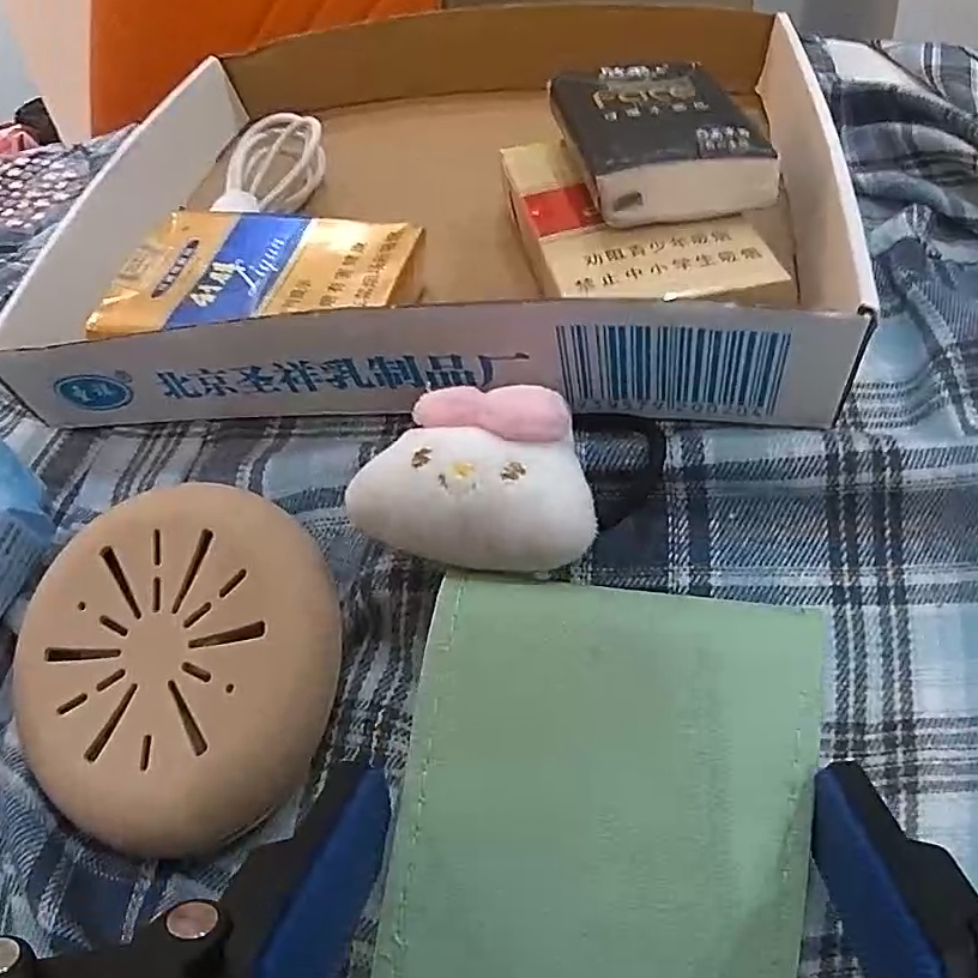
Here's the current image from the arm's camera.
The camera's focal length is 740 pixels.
Would it be wrong to call the plush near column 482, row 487 the smaller one compared with the green cloth near column 596, row 870?
a. yes b. no
b. no

Along a one-metre shelf, which could you line up fewer of, end to end: the green cloth near column 596, row 870 or the plush?
a. the green cloth b. the plush
a. the green cloth

